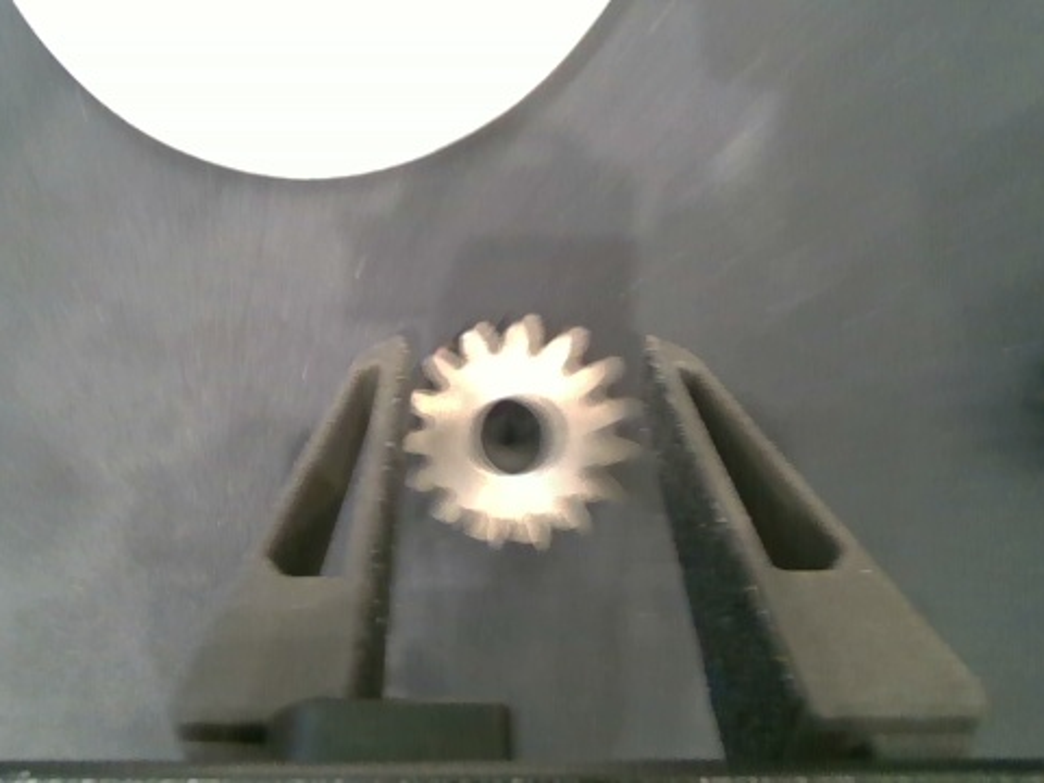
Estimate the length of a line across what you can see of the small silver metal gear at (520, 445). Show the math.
True size ≈ 4.9 cm
Endpoints: (520, 320), (520, 540)
Size in pixels = 540 - 320 = 220 px
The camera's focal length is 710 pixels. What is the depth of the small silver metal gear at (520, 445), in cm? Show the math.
Distance = focal length * true size / size in pixels = 710 * 4.9 / 220 = 15.8 cm
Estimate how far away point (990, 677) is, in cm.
16.0
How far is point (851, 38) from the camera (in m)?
0.13
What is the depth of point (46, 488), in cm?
17.1
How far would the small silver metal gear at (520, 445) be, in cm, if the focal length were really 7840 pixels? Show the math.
Distance = focal length * true size / size in pixels = 7840 * 4.9 / 220 = 174.6 cm
